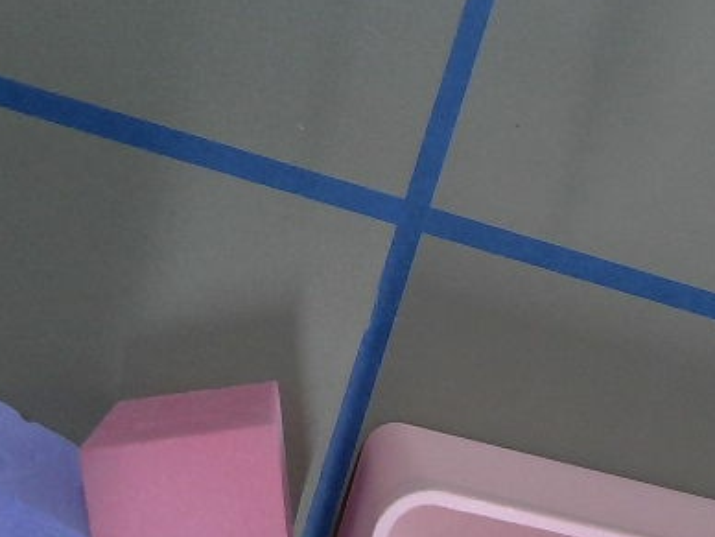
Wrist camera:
ok so the spot at (424, 238) and the spot at (135, 517), which one is further away from the camera in this shot
Answer:
The spot at (424, 238)
camera to the spot at (308, 477) distance pls
Answer:
Roughly 32.7 cm
Tell me the distance from the viewpoint to the spot at (30, 250).
Answer:
Roughly 31.0 cm
